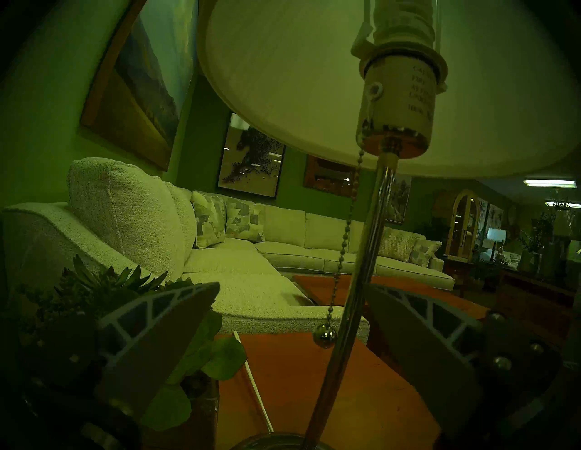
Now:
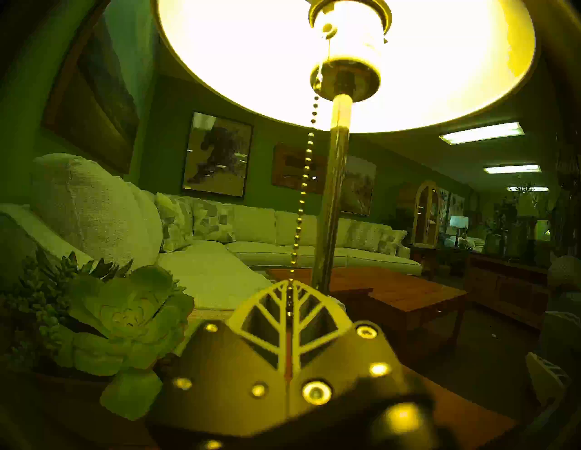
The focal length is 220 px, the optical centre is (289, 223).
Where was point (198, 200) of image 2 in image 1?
[231, 199]
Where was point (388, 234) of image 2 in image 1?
[421, 244]
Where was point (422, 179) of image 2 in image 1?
[461, 188]
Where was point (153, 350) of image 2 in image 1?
[182, 366]
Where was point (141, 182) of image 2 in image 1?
[178, 179]
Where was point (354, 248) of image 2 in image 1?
[385, 256]
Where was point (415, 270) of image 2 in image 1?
[447, 284]
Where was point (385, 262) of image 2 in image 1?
[416, 274]
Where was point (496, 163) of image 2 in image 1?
[535, 176]
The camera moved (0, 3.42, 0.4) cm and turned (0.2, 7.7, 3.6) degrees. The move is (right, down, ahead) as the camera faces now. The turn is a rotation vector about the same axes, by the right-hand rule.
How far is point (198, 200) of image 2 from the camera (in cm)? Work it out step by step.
Match in image 1: (231, 199)
Lens distortion: small
Corrected for the turn = (231, 199) rotated by (-0.2, -7.7, -3.6) degrees = (197, 203)
Parallax in y = 203 - 200 = 3 px, too small to triangulate
Depth ≈ 211.6 cm
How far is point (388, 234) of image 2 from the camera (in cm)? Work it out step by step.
Match in image 1: (421, 244)
Lens distortion: small
Corrected for the turn = (421, 244) rotated by (-0.2, -7.7, -3.6) degrees = (385, 236)
Parallax in x = 385 - 388 = -3 px, too small to triangulate
Depth ≈ 286.0 cm
